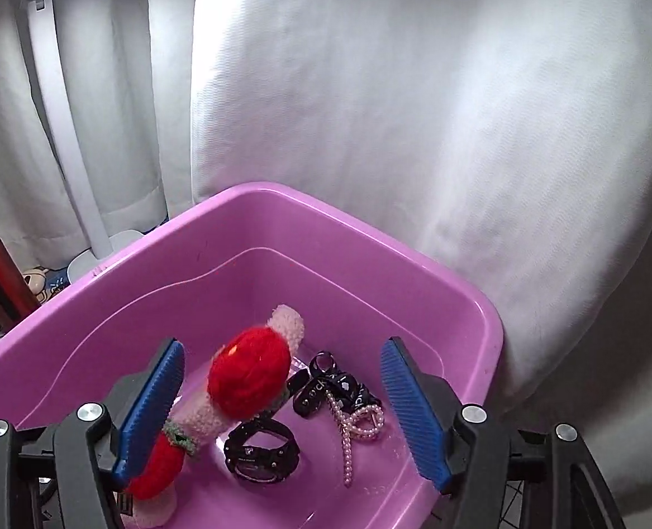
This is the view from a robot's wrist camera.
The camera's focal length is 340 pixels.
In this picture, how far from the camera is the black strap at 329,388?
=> about 33.9 cm
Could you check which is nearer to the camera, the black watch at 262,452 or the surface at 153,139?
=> the black watch at 262,452
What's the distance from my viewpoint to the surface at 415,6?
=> about 18.7 cm
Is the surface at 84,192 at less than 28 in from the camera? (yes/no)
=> yes
